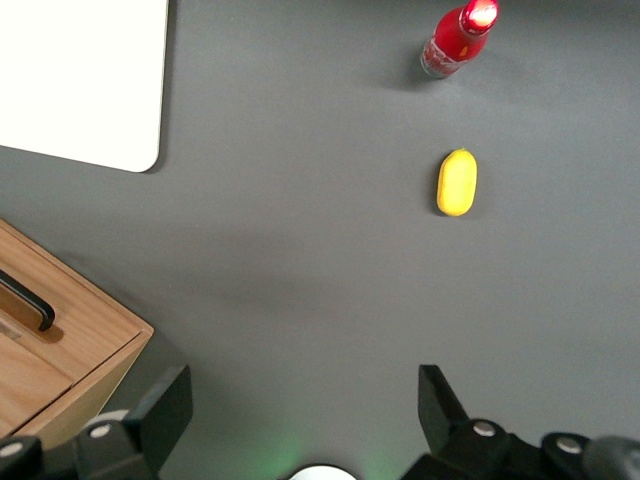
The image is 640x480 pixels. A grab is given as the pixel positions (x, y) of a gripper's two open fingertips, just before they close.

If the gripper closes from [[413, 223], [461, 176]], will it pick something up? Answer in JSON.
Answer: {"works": false, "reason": "finger_hits_object"}

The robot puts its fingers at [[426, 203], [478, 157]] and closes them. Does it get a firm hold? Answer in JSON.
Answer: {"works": true}

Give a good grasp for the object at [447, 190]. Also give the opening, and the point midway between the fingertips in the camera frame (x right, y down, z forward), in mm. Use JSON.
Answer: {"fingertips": [[423, 191], [484, 173]], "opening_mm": 83, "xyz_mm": [172, -78, 513]}

